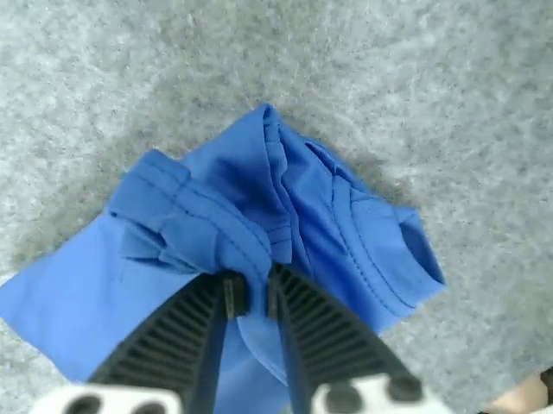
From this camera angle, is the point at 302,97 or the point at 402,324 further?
the point at 402,324

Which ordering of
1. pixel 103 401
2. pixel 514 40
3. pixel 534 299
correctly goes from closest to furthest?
1. pixel 103 401
2. pixel 514 40
3. pixel 534 299

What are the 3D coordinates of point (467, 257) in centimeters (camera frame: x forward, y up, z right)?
(19.1, -2.4, 9.4)

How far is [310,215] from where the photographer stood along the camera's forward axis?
0.169 metres

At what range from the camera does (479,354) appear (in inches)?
8.16

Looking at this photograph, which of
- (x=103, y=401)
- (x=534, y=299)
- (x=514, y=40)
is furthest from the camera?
(x=534, y=299)

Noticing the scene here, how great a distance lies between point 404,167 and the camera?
179 millimetres

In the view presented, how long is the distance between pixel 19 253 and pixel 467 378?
24.5 centimetres

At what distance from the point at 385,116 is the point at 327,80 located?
3.0cm

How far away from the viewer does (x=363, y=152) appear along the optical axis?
178mm

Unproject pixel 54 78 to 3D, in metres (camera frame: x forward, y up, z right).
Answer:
(0.175, 0.058, -0.098)

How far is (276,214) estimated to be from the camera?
6.49 inches

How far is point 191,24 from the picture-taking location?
0.547 feet

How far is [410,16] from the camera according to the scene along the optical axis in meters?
0.161

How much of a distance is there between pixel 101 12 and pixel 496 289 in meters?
0.225

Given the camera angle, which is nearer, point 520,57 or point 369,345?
point 369,345

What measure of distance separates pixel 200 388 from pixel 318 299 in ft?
0.130

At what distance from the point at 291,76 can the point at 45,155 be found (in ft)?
0.395

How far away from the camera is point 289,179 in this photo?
167mm

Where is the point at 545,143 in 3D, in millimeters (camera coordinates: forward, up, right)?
(174, 29, 121)

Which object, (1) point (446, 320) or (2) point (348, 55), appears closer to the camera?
(2) point (348, 55)

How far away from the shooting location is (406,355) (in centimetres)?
21.0

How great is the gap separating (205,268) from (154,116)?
0.086 meters
